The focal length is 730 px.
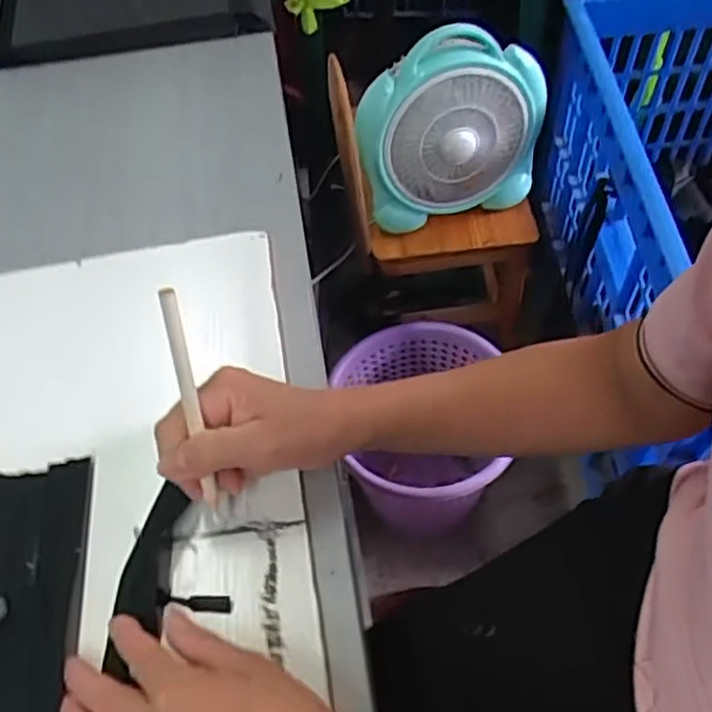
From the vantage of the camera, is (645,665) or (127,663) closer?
(127,663)

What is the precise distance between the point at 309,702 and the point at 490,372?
0.757 ft

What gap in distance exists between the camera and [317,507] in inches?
17.88

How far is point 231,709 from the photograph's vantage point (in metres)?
0.343

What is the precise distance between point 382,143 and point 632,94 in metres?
0.477

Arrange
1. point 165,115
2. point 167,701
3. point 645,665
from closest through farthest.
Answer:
point 167,701
point 645,665
point 165,115

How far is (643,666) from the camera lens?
439mm

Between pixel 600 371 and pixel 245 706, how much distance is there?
30.3cm

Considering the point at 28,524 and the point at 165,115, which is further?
the point at 165,115

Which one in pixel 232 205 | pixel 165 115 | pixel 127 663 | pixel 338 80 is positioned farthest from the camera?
pixel 232 205

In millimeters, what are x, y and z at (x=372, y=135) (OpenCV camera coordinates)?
(19, -265, 874)

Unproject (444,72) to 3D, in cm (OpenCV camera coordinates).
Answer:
(10.2, -32.7, 83.9)

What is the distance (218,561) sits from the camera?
0.437 metres

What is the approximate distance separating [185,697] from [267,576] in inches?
3.83

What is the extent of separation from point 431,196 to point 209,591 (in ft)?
2.148

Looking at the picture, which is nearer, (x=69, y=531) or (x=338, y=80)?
(x=69, y=531)

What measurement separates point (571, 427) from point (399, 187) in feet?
1.737

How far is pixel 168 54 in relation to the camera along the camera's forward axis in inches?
29.20

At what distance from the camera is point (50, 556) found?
0.440m

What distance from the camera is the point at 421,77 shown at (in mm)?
836

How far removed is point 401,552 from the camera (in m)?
1.160

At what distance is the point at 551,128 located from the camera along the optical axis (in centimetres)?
108.8

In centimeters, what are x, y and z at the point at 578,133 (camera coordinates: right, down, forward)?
(31.9, -31.9, 104.5)
